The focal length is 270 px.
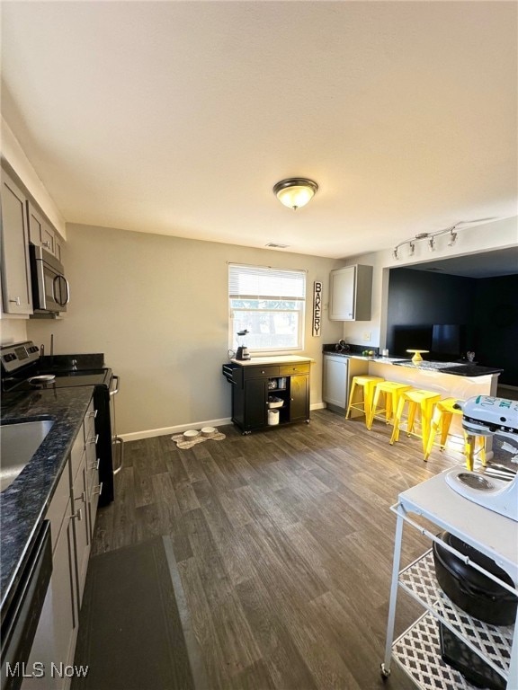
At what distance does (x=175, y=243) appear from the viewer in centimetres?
331

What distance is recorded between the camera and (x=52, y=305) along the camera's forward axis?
81.2 inches

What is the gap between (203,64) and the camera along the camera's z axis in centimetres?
108

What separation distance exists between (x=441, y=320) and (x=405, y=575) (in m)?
5.05

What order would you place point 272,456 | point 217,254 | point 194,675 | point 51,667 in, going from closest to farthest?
point 51,667, point 194,675, point 272,456, point 217,254

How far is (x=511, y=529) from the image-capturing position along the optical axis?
0.89 meters

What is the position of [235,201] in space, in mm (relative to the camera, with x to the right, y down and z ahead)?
(-203, -1221, 2303)

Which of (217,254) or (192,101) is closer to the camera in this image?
(192,101)

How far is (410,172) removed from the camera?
6.08 feet

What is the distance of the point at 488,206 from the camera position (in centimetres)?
237

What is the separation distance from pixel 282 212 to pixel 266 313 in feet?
5.38

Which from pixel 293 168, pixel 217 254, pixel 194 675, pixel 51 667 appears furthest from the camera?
pixel 217 254

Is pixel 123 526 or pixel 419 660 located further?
pixel 123 526

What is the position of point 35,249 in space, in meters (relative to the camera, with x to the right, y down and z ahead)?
(-1.49, -0.64, 1.80)

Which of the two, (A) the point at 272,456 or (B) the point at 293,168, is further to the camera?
(A) the point at 272,456

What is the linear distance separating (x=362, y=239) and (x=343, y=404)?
2.35 metres

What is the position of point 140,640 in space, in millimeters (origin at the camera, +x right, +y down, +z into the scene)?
(-547, 1367, 1252)

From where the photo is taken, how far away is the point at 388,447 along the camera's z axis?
317 cm

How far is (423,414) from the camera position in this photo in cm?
302

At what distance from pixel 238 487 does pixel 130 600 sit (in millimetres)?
1091

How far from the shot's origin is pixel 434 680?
110cm

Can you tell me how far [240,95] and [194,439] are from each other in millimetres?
3156

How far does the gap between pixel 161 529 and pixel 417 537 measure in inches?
70.5
